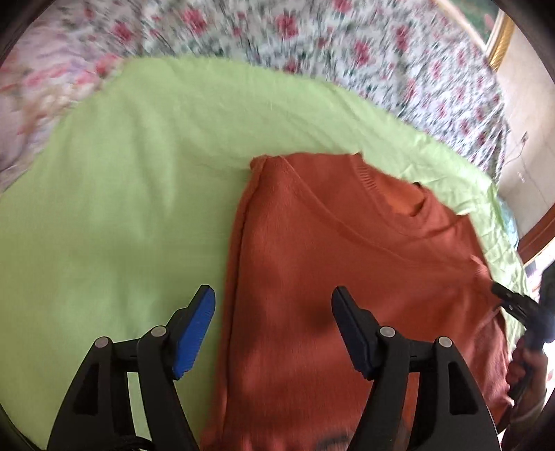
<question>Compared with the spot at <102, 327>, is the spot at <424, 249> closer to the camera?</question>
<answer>no</answer>
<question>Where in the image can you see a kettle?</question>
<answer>I don't see a kettle.</answer>
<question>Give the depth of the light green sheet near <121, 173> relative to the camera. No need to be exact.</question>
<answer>roughly 16 cm</answer>
